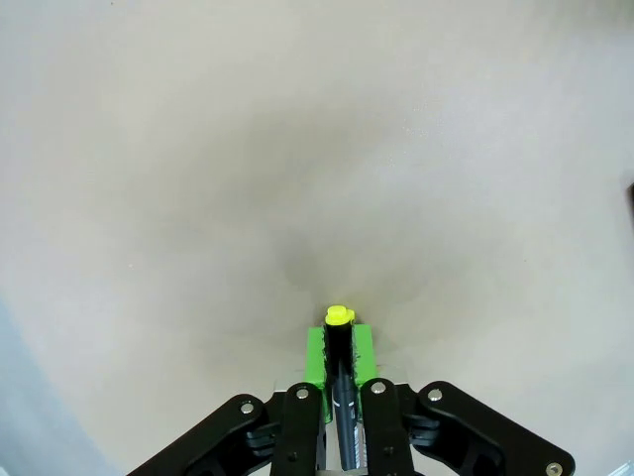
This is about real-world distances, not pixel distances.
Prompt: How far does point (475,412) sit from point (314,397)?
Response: 48 mm

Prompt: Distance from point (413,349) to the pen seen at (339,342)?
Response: 45 mm

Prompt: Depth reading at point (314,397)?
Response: 102 mm

